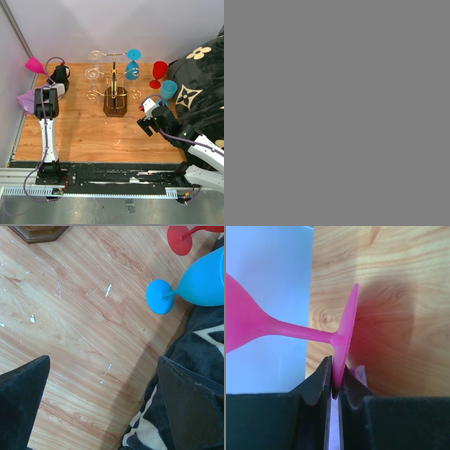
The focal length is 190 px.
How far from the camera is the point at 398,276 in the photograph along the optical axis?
0.381 feet

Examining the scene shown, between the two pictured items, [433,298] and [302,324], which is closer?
[433,298]

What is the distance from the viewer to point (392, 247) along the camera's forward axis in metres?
0.119

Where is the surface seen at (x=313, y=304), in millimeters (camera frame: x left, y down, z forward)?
(26, -36, 208)

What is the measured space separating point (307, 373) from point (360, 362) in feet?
0.321

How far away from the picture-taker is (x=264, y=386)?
26.0cm

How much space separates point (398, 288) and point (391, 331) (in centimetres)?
2.7

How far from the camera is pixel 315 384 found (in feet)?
0.296

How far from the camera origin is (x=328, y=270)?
0.184 m

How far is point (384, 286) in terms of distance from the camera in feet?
0.412

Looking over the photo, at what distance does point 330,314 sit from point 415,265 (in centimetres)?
9.2

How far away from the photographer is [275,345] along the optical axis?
258mm

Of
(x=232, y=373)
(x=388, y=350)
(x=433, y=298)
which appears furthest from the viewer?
(x=232, y=373)

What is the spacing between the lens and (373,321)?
0.440ft

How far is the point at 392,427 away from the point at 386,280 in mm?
109

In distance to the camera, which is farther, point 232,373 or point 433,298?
point 232,373

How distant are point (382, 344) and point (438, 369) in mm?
40

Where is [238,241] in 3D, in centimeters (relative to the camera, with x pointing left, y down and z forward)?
(11.5, -11.0, 21.3)

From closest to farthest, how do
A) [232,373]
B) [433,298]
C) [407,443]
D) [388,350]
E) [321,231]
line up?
[407,443]
[433,298]
[388,350]
[321,231]
[232,373]

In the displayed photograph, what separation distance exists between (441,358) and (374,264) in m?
0.077

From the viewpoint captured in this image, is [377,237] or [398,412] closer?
[398,412]

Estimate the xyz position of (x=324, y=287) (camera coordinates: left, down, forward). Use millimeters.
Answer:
(14, -50, 190)

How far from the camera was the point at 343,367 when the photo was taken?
107 mm
